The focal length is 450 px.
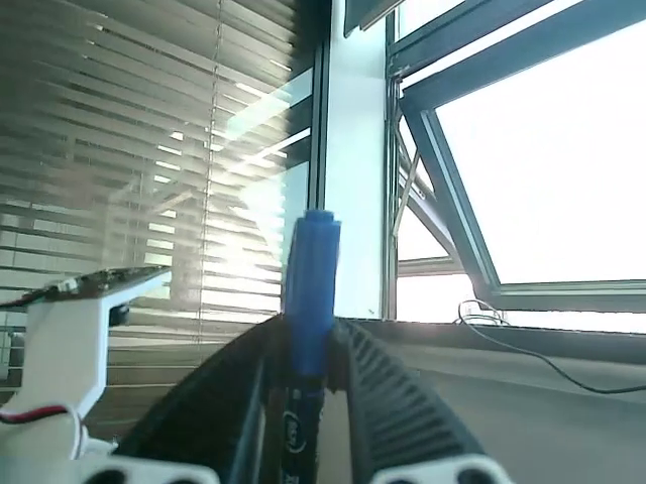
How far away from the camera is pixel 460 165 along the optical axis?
2.993 feet

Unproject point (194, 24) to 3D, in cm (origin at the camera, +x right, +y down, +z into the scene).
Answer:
(-21.1, -32.5, 68.2)

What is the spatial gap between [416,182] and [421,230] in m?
0.204

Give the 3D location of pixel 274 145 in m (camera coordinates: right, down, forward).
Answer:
(-0.102, -0.160, 0.754)

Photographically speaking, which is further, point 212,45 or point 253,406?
point 212,45

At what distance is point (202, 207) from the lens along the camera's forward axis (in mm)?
674

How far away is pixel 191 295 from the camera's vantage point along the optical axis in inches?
25.90

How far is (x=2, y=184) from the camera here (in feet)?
1.723

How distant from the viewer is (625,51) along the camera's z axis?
0.644m

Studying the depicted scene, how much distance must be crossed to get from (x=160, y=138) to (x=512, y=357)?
530 mm

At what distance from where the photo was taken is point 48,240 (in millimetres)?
555

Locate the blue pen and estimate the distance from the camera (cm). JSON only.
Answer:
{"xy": [308, 293], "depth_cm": 12.1}

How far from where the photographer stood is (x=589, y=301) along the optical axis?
31.05 inches

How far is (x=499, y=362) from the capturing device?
43.1cm

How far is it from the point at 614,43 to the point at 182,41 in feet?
2.045

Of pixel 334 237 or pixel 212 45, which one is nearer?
pixel 334 237

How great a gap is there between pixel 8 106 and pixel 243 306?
0.393 m

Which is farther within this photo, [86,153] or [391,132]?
[391,132]
